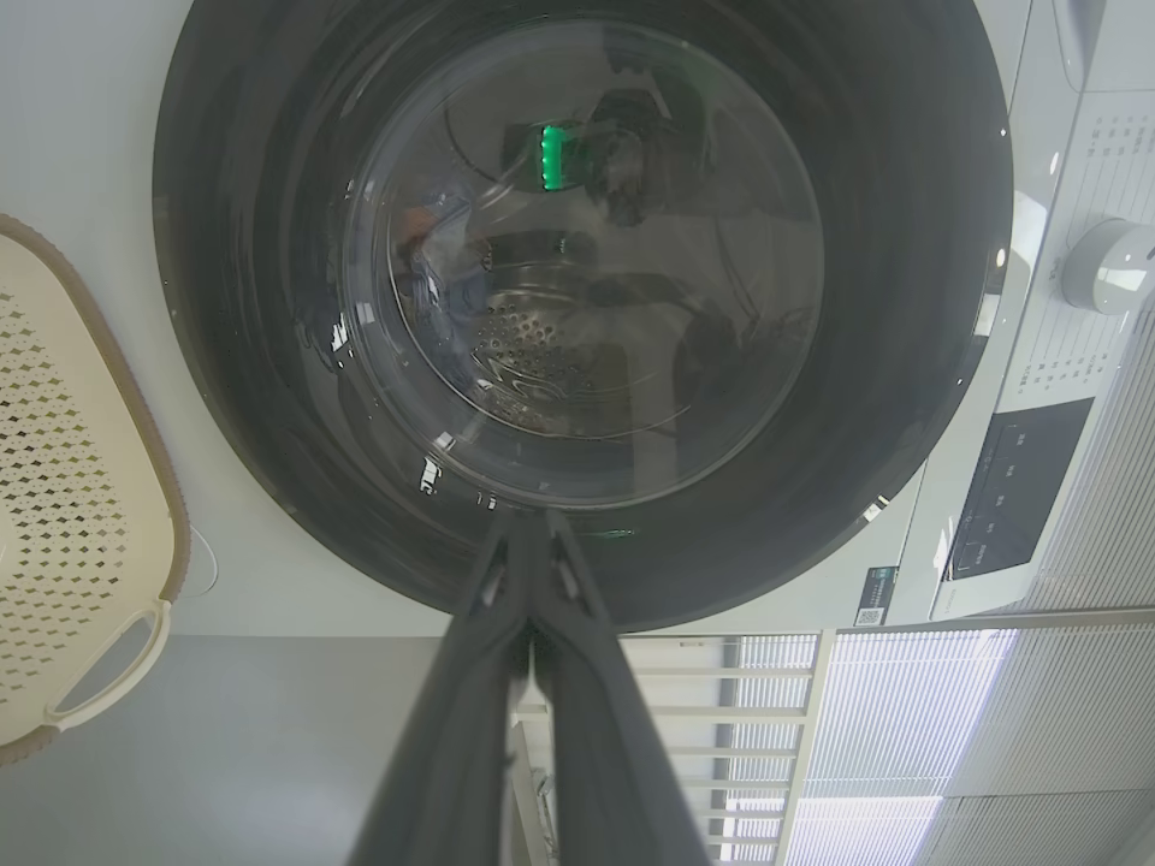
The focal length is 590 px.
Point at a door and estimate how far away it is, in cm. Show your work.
Position in the image: (234, 241)
Edge pixels: (173, 315), (976, 315)
Apparent span = 976 - 173 = 803 px
Real span ≈ 45.0 cm
Depth = focal length × real span / apparent span = 590 × 45.0 / 803 = 33.1 cm
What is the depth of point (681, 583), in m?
0.405
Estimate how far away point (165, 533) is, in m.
0.448
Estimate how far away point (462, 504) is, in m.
0.419
